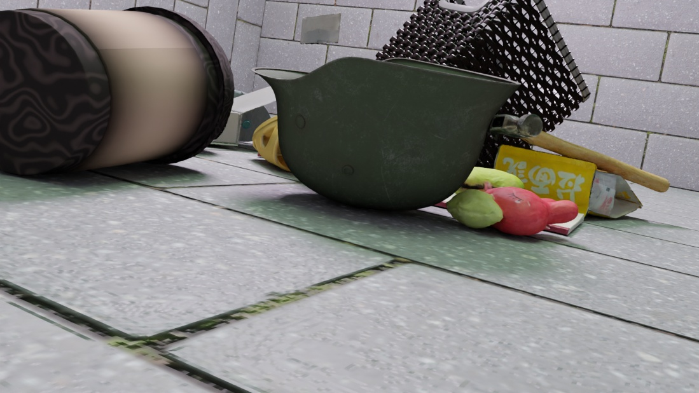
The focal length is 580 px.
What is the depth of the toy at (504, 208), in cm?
59.5
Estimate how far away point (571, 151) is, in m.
0.865
